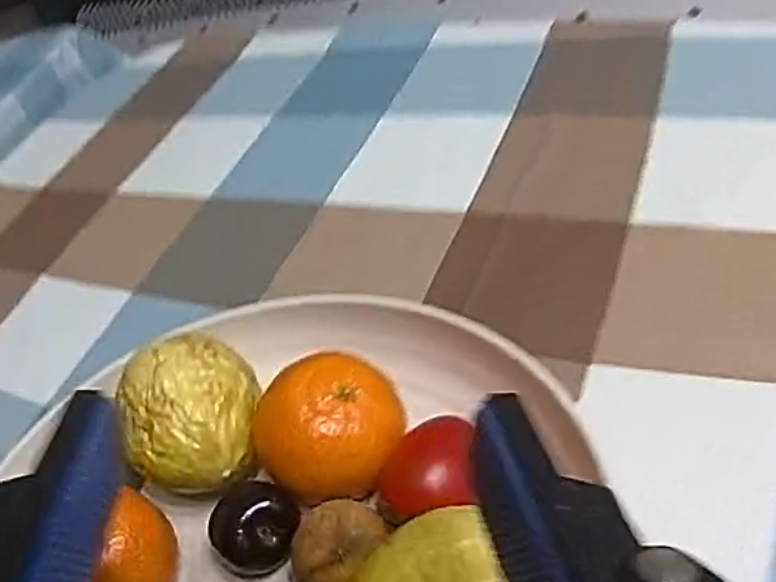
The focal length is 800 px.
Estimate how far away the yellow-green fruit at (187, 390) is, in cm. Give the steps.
Actual size: about 4.6 cm
Endpoints: (176, 491), (194, 333)
Apparent size = sqrt((194 - 176)^2 + (491 - 333)^2) = 159 px
Distance = focal length * actual size / apparent size = 800 * 4.6 / 159 = 23.1 cm
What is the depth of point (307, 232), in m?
0.334
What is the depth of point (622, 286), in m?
0.250
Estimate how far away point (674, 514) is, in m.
0.184
